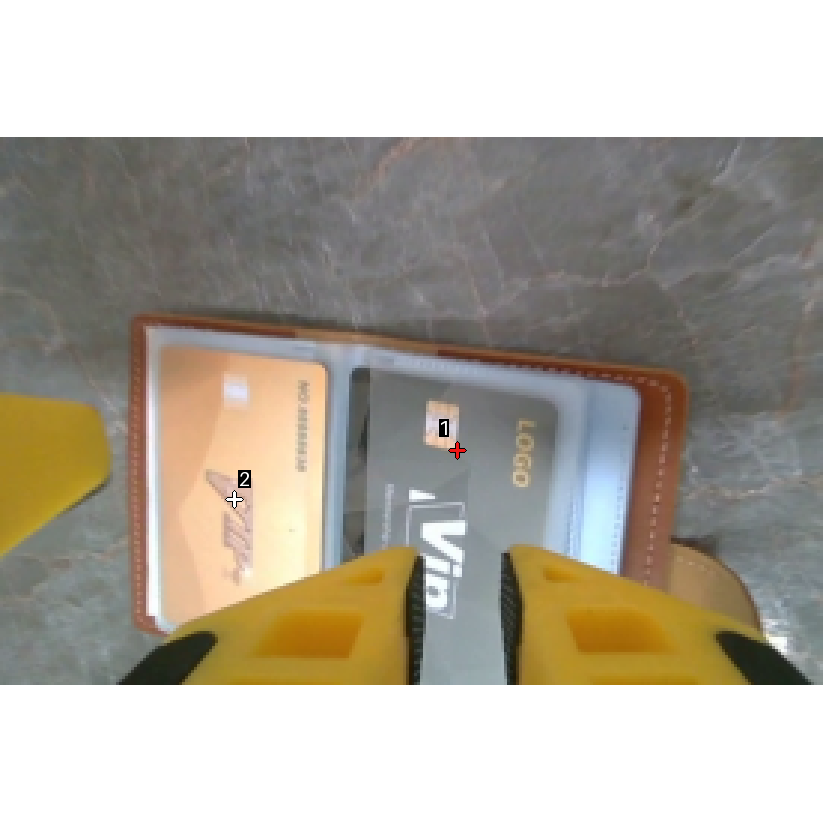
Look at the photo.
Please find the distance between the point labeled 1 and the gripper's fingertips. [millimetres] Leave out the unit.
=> 44
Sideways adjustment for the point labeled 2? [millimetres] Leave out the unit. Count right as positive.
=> -65
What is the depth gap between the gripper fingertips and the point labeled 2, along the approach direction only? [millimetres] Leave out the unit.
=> 57
